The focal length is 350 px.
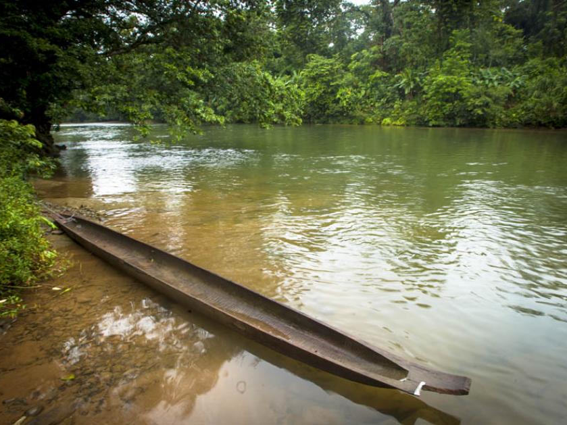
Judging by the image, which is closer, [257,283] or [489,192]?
[257,283]

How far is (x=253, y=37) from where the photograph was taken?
40.5 ft

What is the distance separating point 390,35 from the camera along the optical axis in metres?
39.2

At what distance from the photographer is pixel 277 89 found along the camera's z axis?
13.9m

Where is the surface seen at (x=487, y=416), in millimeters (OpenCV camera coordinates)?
(1471, 1471, 2478)

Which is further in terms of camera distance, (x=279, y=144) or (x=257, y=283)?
(x=279, y=144)

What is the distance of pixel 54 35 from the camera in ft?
28.1

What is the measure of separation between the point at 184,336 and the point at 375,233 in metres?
3.83

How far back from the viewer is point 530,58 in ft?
97.2

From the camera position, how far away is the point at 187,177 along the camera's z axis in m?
11.5

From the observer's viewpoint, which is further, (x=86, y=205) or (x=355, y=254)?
(x=86, y=205)

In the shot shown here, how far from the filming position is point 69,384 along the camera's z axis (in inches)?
109

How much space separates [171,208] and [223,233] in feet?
7.23

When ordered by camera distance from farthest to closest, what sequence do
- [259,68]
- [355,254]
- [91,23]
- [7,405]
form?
[259,68] → [91,23] → [355,254] → [7,405]

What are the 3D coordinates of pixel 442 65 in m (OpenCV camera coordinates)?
(14.89, -13.67, 32.12)

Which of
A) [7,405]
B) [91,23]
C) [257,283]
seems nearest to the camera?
[7,405]

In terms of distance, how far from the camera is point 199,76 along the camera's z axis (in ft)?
38.1

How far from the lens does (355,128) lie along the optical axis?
110 ft

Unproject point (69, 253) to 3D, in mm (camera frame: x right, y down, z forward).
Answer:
(-3159, 609, 5145)

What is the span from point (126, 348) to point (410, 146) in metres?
17.8

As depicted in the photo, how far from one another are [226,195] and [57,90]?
5599 mm

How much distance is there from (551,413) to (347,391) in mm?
1450

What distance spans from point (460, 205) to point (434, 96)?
88.7 feet
